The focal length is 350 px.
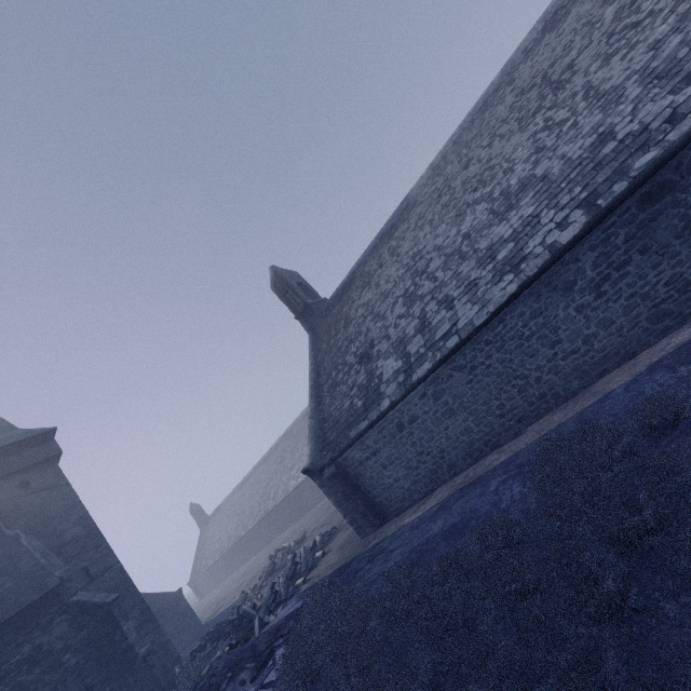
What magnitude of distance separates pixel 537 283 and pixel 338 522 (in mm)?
16292

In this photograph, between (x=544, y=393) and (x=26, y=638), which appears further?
(x=26, y=638)

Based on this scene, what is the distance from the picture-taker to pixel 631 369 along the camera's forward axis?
745 cm

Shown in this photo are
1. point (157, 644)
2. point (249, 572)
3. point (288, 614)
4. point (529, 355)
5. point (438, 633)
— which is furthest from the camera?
point (249, 572)

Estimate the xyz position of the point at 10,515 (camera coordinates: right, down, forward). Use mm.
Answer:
(-17269, 8759, 17797)

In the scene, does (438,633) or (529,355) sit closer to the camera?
(438,633)

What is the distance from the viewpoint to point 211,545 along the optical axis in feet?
173

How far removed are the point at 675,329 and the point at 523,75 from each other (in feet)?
33.3

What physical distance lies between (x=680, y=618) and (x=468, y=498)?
5630 millimetres

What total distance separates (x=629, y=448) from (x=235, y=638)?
1296 centimetres

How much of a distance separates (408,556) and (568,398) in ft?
18.1

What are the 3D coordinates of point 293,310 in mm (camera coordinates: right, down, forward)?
(-2932, -1965, 19344)

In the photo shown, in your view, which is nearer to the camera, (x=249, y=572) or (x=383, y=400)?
(x=383, y=400)

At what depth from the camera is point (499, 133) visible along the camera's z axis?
38.2 feet

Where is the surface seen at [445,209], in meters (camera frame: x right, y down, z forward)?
(3.62, -4.91, 12.51)

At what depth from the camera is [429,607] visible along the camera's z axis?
5.23 metres

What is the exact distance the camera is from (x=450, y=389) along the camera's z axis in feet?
33.0

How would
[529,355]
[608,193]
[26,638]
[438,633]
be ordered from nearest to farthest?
[438,633] → [608,193] → [529,355] → [26,638]

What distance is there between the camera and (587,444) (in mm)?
5438

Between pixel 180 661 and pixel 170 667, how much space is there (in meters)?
0.53

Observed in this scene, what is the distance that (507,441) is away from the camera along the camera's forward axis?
954 centimetres

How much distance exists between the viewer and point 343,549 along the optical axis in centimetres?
1345

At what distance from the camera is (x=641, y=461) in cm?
448
